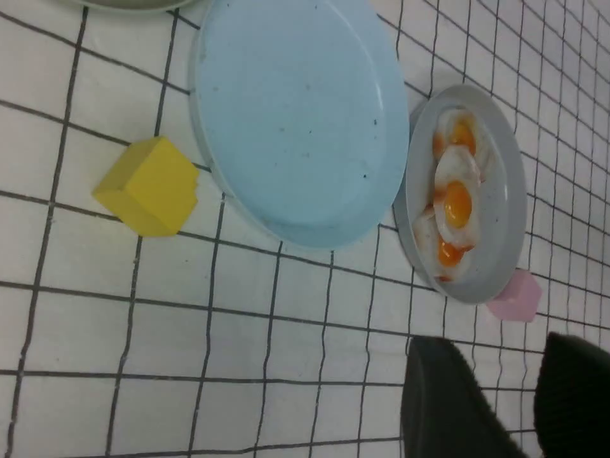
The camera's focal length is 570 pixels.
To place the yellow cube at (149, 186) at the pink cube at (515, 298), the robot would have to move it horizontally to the right in the image.
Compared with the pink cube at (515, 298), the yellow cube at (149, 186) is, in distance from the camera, closer.
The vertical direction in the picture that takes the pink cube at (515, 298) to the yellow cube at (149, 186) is up.
